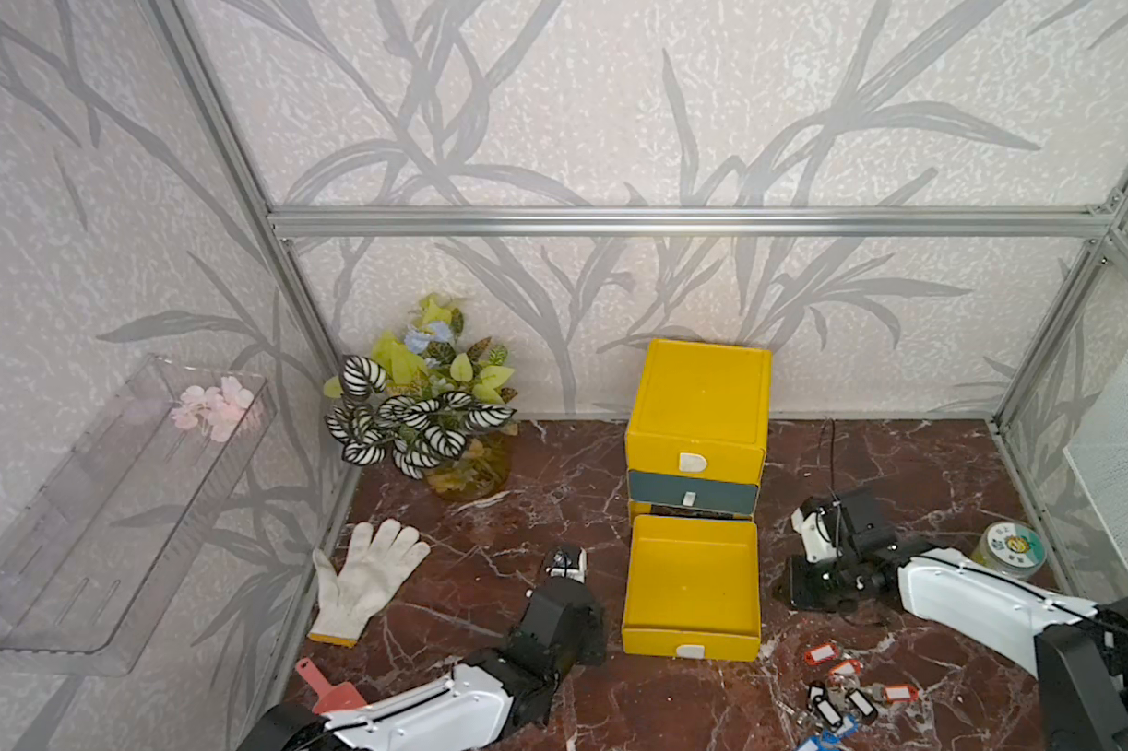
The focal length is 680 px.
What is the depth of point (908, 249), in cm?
102.6
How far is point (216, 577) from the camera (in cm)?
88.4
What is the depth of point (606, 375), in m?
1.20
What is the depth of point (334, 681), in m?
0.89
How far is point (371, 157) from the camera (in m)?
0.91
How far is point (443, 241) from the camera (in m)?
1.01
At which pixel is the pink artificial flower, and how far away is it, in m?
(219, 408), 0.783 m
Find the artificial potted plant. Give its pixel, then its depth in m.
(433, 402), 0.879 m
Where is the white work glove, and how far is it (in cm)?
(380, 558), 103.6 cm
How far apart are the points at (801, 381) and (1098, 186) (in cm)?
50.6
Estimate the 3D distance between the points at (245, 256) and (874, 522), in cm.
90.5
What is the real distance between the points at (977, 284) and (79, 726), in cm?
127.8
